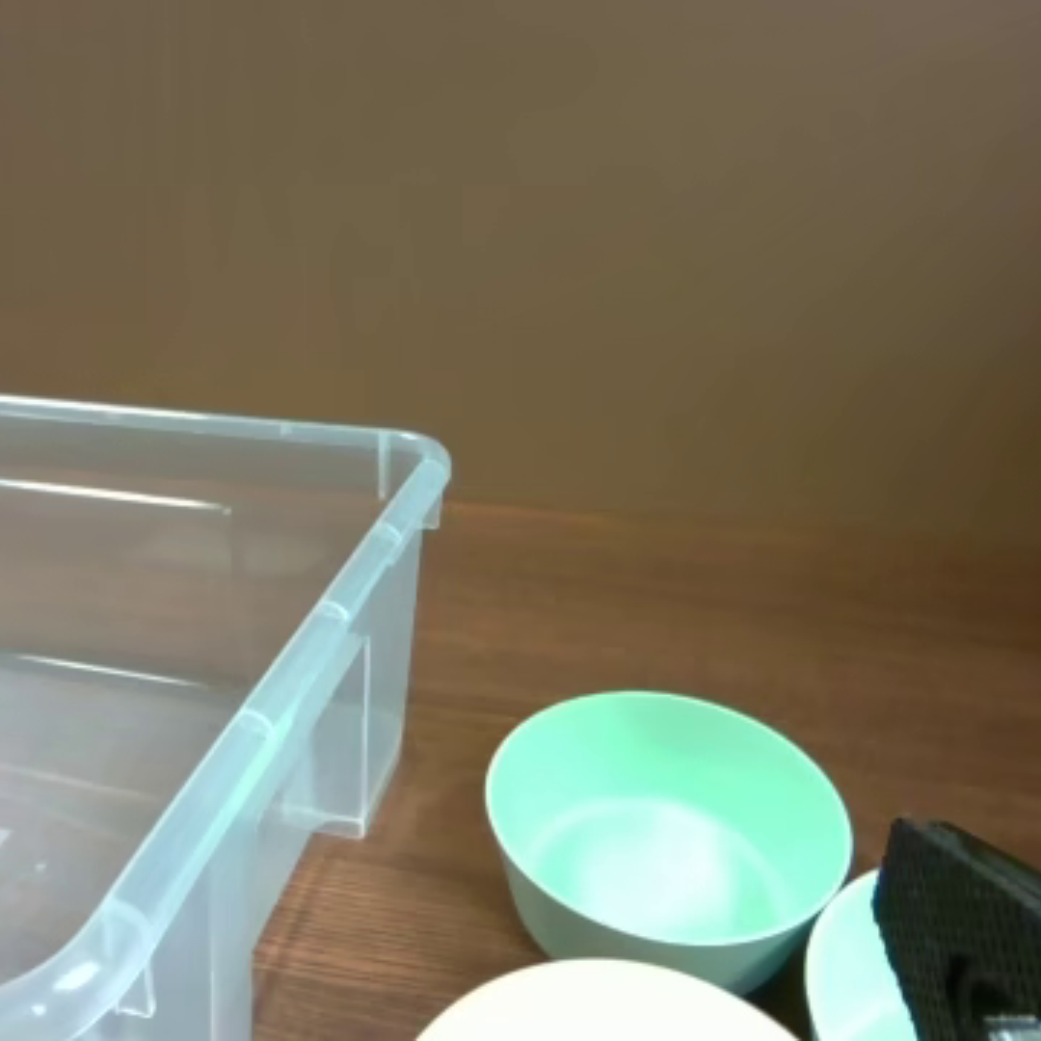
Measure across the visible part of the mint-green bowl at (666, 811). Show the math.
Real span ≈ 11.4 cm
Opposite edges: (488, 802), (846, 869)
Span in pixels = √((846 − 488)² + (869 − 802)²) = 364 px
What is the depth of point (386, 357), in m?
0.611
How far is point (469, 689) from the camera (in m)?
0.447
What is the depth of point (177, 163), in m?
0.577
